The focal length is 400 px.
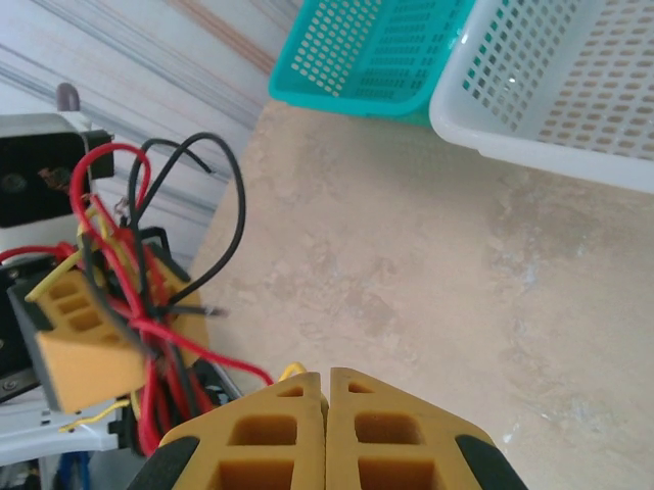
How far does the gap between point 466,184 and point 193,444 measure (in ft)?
1.282

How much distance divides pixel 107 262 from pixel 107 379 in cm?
4.5

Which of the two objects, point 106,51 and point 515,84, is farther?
point 106,51

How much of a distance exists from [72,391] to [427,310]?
12.46 inches

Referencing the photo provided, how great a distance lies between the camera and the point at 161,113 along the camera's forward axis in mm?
684

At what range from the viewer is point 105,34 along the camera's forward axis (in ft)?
1.960

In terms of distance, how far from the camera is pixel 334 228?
0.515 m

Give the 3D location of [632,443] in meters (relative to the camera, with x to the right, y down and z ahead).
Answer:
(0.207, 0.135, 0.269)

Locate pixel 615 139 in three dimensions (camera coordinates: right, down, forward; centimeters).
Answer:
(23.2, -8.2, 31.8)

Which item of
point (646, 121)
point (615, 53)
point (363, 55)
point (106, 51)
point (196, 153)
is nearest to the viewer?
point (646, 121)

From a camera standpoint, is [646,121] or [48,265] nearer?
[48,265]

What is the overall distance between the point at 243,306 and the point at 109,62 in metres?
0.427

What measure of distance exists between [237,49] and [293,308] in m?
0.491

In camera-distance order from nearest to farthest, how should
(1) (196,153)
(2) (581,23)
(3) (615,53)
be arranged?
(3) (615,53) < (2) (581,23) < (1) (196,153)

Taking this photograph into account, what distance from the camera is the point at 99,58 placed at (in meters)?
0.604

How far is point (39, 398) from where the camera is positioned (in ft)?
1.421

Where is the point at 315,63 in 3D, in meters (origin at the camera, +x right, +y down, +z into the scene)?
(-0.012, -0.237, 0.532)

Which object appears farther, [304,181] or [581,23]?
[304,181]

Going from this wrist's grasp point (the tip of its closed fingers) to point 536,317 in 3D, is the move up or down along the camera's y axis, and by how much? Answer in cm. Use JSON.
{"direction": "down", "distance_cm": 2.8}

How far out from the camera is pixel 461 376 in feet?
1.171

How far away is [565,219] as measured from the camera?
33.3cm

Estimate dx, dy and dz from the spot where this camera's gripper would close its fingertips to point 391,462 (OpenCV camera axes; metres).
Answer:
(0.009, -0.001, -0.035)

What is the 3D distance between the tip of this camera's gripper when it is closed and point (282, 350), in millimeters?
442

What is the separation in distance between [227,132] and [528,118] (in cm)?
55.4

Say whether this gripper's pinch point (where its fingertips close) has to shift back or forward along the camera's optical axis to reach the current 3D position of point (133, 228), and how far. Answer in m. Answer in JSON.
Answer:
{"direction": "forward", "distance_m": 0.061}

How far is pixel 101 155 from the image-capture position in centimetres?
18.8

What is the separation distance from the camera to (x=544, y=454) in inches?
11.80
